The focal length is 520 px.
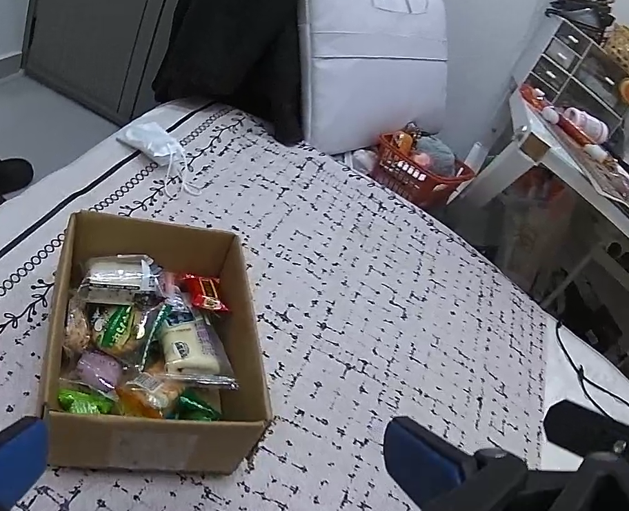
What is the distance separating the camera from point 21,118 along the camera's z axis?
129.2cm

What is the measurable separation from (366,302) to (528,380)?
26.1cm

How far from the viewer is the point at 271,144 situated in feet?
2.48

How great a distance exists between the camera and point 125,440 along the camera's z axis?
0.30 meters

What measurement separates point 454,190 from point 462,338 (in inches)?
13.87

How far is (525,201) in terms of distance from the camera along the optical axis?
104.4cm

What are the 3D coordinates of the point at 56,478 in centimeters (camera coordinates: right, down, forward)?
(-18.8, 16.7, 32.2)

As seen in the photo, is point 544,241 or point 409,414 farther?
point 544,241

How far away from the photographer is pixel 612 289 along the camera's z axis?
3.896 feet

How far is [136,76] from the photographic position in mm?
1360

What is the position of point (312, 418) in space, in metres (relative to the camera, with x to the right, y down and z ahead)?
(0.001, 0.149, 0.457)

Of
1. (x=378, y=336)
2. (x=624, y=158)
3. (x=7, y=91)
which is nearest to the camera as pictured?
(x=378, y=336)

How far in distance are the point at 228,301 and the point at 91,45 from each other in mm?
1281

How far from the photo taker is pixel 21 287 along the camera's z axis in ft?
1.39

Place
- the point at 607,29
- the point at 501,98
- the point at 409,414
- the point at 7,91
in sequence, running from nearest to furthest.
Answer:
1. the point at 409,414
2. the point at 607,29
3. the point at 501,98
4. the point at 7,91

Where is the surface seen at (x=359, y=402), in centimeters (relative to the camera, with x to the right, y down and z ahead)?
(4.7, 14.2, 49.1)

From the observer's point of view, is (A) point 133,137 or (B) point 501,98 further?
(B) point 501,98

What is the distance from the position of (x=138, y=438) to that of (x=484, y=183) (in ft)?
2.34

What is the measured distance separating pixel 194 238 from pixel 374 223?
341mm

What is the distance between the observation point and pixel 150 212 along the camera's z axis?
0.57 meters

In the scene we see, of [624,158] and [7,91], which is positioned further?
[7,91]

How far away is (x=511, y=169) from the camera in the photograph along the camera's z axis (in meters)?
0.76

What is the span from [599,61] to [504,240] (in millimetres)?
446
